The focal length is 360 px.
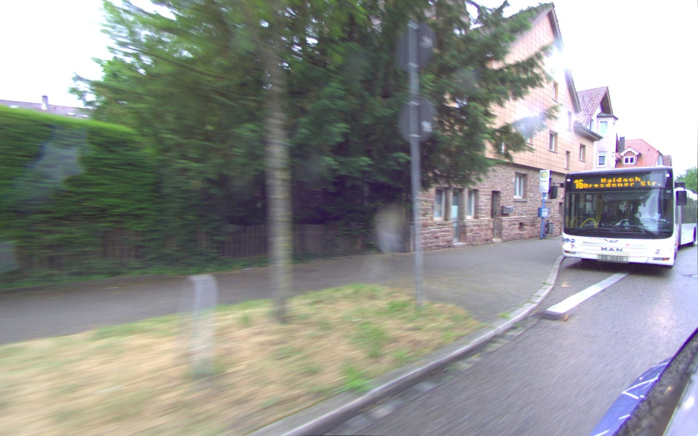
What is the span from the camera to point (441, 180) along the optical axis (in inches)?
346

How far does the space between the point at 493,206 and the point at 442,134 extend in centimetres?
1134

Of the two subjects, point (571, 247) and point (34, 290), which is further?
point (571, 247)

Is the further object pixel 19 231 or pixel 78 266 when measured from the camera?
pixel 78 266

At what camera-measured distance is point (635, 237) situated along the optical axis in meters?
9.46

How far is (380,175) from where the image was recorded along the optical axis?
7.12 metres

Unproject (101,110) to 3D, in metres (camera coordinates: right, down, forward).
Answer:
(-4.67, -1.92, 6.94)

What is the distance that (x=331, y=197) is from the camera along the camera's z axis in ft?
29.6

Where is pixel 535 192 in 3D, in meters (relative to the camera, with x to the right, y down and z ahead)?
(10.08, -1.10, 19.02)

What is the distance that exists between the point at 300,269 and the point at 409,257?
11.6ft

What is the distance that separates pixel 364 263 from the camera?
8.52 meters

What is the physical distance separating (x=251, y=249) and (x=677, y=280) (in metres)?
9.94

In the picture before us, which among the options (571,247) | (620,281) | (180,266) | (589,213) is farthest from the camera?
(589,213)

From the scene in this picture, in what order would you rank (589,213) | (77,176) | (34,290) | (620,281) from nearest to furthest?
(34,290), (77,176), (620,281), (589,213)

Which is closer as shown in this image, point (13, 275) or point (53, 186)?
point (13, 275)

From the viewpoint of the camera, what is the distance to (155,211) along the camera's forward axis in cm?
618

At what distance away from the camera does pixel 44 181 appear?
5.12m

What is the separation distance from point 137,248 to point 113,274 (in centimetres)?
51

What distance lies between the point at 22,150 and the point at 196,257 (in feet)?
9.64

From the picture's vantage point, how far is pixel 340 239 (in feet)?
30.4

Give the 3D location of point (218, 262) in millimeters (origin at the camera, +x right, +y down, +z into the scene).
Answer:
(-2442, 910, 6992)

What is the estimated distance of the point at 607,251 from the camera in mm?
9870

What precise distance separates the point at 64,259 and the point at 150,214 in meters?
1.30
